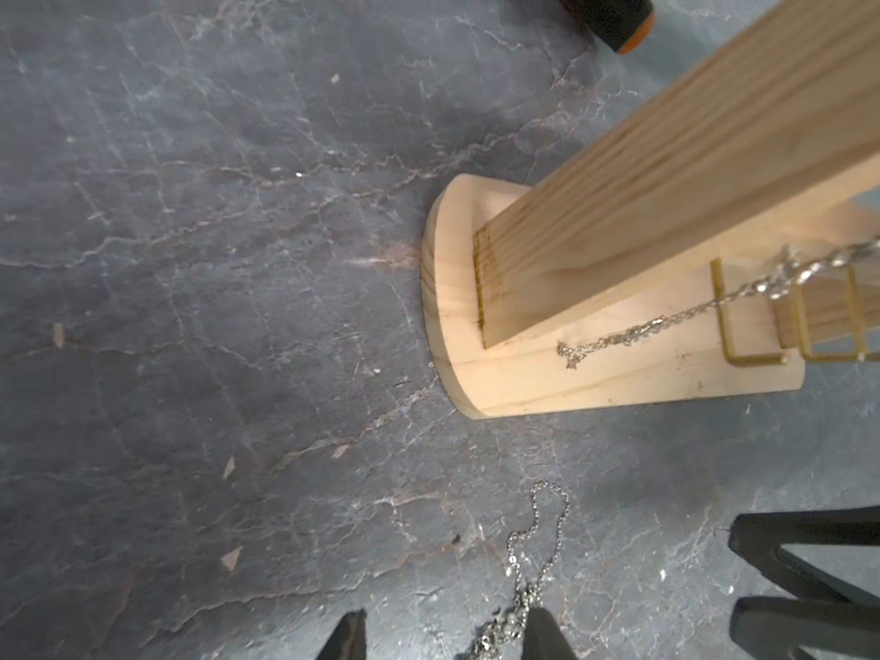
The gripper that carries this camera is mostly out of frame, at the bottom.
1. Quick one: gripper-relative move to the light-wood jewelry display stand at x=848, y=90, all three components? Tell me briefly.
Approximately 7.5 centimetres right, 9.7 centimetres up and 3.4 centimetres forward.
